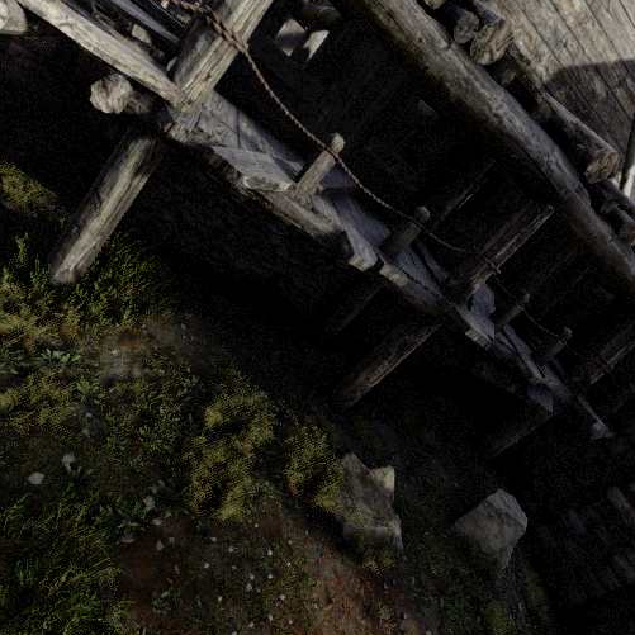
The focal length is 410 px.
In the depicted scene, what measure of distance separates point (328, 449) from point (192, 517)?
244 centimetres

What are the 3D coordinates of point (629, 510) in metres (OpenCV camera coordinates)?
(5.91, 3.65, 8.59)

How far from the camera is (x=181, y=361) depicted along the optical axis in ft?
18.3

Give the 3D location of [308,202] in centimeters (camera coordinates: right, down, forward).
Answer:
(-12, -136, 469)

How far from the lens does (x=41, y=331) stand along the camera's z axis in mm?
4178

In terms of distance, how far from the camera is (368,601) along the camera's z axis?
15.2 feet

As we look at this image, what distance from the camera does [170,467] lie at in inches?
166

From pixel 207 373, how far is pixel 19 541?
310cm

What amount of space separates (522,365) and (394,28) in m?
5.57

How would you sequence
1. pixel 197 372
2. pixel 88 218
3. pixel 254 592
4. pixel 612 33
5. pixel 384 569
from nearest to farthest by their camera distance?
pixel 254 592, pixel 88 218, pixel 384 569, pixel 197 372, pixel 612 33

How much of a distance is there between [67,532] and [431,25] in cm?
563

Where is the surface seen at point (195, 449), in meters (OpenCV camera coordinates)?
(-1.42, 1.51, 4.66)

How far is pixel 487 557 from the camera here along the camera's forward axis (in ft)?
22.1

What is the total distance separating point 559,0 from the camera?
21.0ft

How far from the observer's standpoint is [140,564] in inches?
136

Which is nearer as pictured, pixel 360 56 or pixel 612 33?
pixel 360 56

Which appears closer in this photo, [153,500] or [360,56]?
[153,500]

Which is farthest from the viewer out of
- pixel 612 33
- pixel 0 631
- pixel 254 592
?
pixel 612 33

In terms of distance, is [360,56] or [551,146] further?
[360,56]

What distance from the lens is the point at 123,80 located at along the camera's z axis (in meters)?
3.38

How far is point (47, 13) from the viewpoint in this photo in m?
3.01

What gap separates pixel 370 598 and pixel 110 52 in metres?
6.01

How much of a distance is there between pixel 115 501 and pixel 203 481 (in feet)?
3.29
